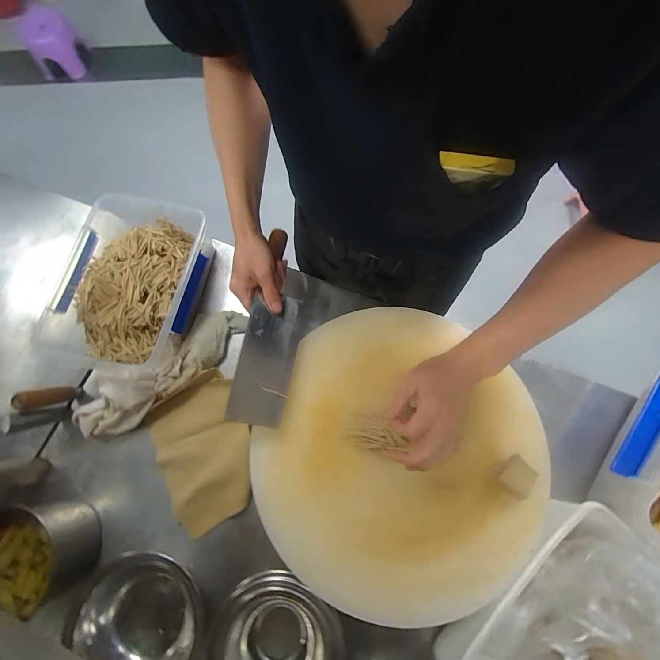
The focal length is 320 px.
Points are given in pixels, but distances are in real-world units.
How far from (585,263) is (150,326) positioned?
0.622 metres

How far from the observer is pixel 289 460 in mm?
463

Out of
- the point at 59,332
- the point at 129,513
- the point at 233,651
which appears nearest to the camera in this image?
the point at 233,651

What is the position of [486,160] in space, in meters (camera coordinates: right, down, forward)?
(0.111, -0.121, 0.224)

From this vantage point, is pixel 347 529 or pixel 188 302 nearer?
pixel 347 529

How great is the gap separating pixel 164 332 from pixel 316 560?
1.335 feet

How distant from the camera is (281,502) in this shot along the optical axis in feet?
1.445

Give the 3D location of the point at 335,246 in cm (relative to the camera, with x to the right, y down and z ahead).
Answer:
(0.8, -12.0, 45.4)

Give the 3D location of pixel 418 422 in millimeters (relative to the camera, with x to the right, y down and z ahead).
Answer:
(107, 112, 381)

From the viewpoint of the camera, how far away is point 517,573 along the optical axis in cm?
40.8

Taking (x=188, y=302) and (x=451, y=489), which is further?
(x=188, y=302)

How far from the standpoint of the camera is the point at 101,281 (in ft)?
1.809

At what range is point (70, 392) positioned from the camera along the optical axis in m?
0.560

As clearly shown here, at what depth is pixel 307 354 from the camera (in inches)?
20.02

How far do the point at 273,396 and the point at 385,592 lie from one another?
0.960 feet

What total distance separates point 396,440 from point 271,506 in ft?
0.650

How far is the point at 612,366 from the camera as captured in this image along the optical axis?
1421mm

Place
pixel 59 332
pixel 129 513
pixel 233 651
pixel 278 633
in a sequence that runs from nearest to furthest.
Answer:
1. pixel 233 651
2. pixel 278 633
3. pixel 129 513
4. pixel 59 332

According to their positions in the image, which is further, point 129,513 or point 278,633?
point 129,513

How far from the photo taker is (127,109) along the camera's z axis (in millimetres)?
1737

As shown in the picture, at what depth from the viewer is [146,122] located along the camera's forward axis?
177.2cm

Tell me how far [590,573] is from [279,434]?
43.8 cm

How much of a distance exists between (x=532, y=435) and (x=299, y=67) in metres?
0.530
